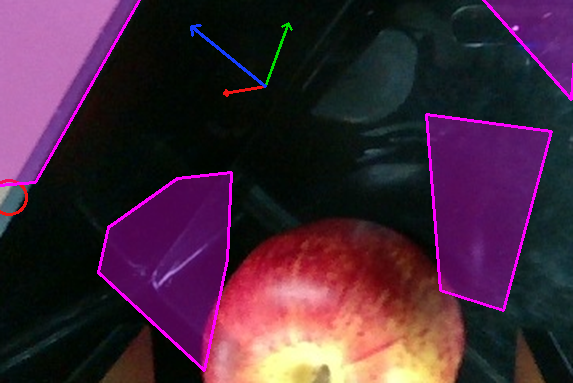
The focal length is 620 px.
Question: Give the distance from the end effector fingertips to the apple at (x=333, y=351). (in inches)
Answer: 0.5

